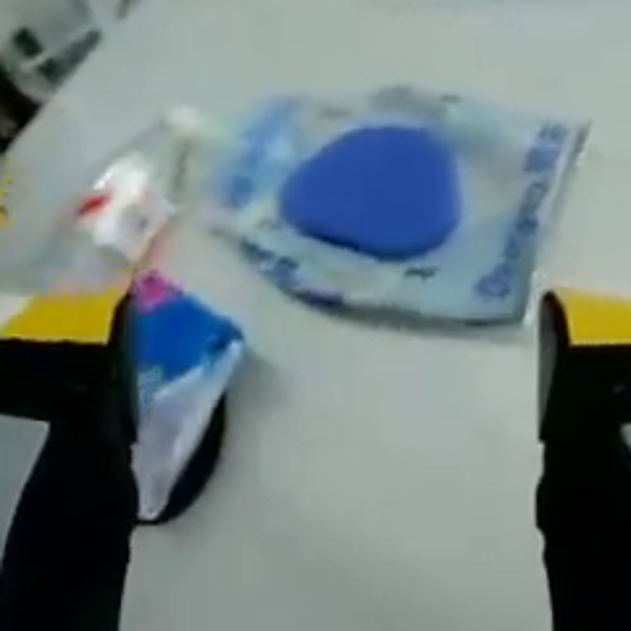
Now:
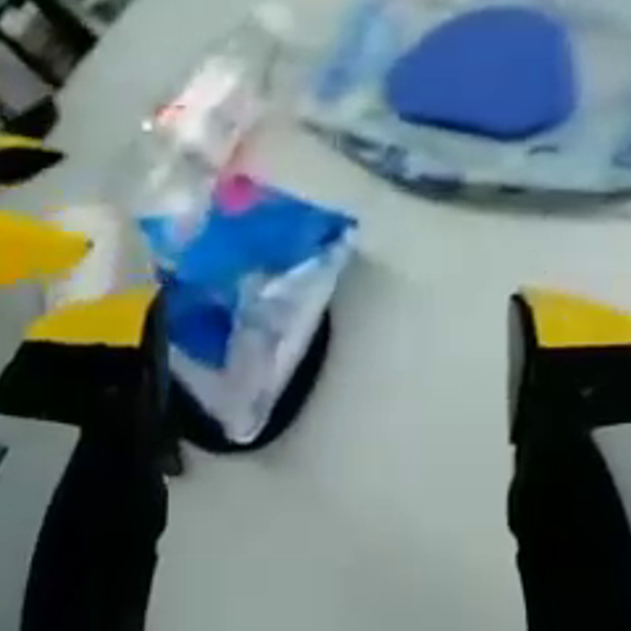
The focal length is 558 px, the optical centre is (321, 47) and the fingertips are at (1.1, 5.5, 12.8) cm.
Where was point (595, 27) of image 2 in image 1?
[478, 150]
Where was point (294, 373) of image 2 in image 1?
[188, 464]
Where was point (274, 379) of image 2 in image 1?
[171, 467]
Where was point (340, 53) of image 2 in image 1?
[244, 161]
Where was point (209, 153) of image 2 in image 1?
[123, 249]
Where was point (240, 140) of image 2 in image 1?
[152, 238]
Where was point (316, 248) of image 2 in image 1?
[207, 354]
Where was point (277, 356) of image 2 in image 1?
[173, 447]
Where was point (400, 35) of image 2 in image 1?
[301, 144]
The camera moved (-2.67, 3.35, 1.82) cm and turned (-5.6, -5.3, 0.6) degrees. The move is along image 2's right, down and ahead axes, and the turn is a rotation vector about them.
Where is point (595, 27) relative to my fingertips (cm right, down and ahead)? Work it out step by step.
Same point in image 1: (478, 150)
Lens distortion: too large to triangulate
Estimated depth: about 23.1 cm
Right of the camera: about 12.4 cm
Down from the camera: about -0.9 cm
Offset = (right, down, depth) - fingertips = (12.4, -0.9, 23.1) - (1.1, 5.5, 12.8) = (11.3, -6.4, 10.3) cm
Between the fingers? no
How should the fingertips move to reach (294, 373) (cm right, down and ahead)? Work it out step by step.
Same point in image 1: (188, 464)
Lens distortion: too large to triangulate
Estimated depth: about 20.4 cm
Right of the camera: about -1.2 cm
Down from the camera: about 13.6 cm
Offset = (right, down, depth) - fingertips = (-1.2, 13.6, 20.4) - (1.1, 5.5, 12.8) = (-2.3, 8.1, 7.6) cm
Between the fingers? no
